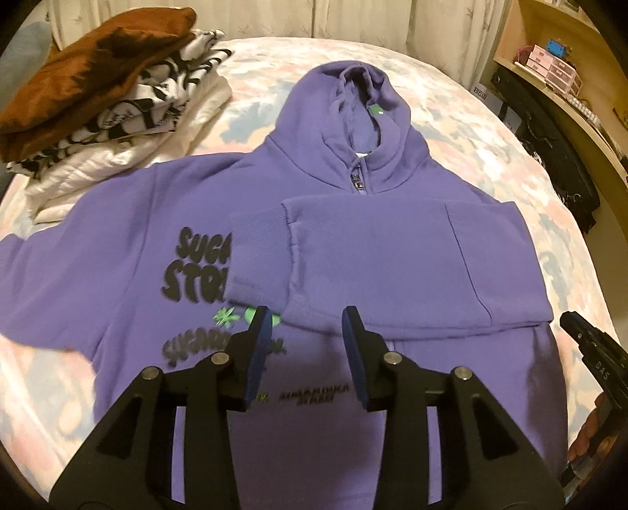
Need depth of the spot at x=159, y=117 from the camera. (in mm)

195

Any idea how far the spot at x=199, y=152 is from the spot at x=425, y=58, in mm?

1437

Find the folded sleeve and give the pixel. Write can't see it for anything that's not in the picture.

x=259, y=251

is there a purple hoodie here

yes

